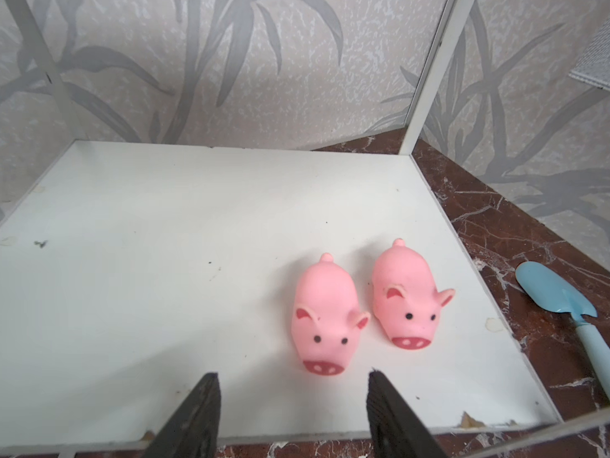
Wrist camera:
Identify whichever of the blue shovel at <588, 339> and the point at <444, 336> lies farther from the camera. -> blue shovel at <588, 339>
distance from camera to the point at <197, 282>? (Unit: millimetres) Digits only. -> 151
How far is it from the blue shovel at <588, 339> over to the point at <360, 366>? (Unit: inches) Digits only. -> 13.7
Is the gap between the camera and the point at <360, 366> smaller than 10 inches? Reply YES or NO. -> YES
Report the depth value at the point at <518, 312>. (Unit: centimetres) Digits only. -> 36.2
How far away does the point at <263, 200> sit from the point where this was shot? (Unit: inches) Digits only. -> 7.9
